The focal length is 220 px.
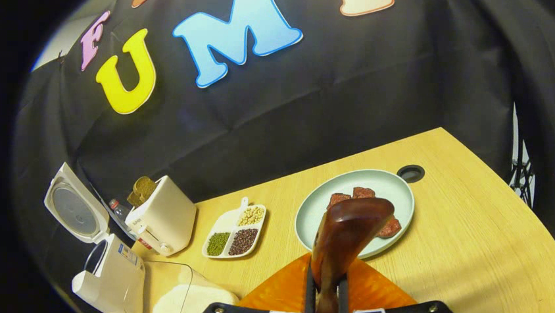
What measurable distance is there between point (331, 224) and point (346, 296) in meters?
0.048

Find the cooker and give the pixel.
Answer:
(107, 275)

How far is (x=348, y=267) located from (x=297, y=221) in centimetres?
25.9

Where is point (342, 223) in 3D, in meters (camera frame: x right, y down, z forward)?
(0.023, 0.027, 0.069)

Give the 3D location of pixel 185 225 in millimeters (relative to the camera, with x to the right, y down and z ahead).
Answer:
(-256, 198, 504)

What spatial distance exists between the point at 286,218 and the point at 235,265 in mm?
146

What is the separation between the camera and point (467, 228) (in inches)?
6.82

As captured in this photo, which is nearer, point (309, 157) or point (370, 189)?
point (370, 189)

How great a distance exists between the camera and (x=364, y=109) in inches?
20.30

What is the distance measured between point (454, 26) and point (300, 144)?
0.604m

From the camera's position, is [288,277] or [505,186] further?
[505,186]

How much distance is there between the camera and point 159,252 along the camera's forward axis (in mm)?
444

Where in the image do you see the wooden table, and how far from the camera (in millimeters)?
(481, 254), 131 millimeters

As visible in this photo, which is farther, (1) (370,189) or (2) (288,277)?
(1) (370,189)

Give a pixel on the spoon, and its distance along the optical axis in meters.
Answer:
(349, 224), 0.069 meters

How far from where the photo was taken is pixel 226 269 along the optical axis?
1.117ft

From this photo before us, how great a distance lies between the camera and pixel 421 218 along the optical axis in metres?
0.236

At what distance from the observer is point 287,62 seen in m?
0.518

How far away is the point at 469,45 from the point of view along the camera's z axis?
0.297 meters

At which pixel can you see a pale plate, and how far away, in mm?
(311, 218), 346 mm

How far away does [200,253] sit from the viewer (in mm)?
421
